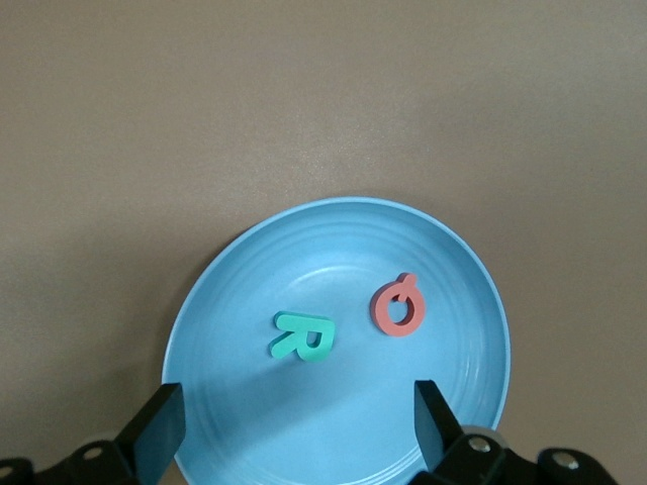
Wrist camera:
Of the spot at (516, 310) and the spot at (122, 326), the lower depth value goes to the spot at (122, 326).
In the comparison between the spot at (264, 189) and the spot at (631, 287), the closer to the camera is the spot at (264, 189).
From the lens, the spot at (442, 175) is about 25 centimetres away.
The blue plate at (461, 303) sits 24 centimetres from the camera.
